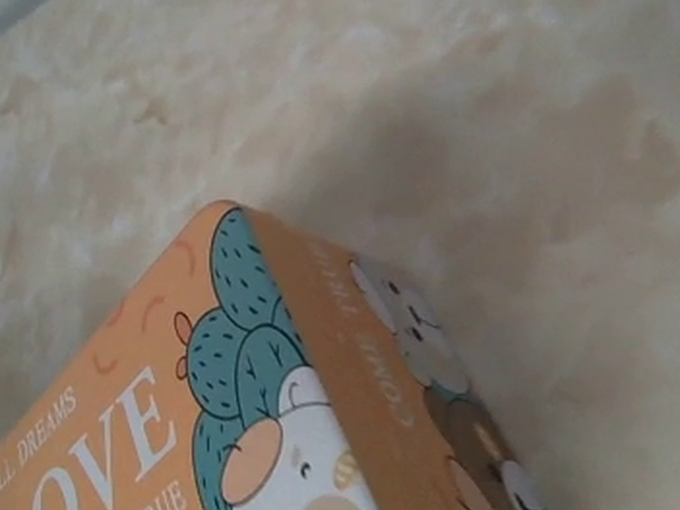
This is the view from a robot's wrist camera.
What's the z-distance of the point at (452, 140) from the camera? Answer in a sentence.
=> I'd estimate 24.2 centimetres.
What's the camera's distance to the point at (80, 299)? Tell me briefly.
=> 37.0 centimetres from the camera.
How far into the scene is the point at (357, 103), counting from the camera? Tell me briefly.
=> About 27.5 centimetres.
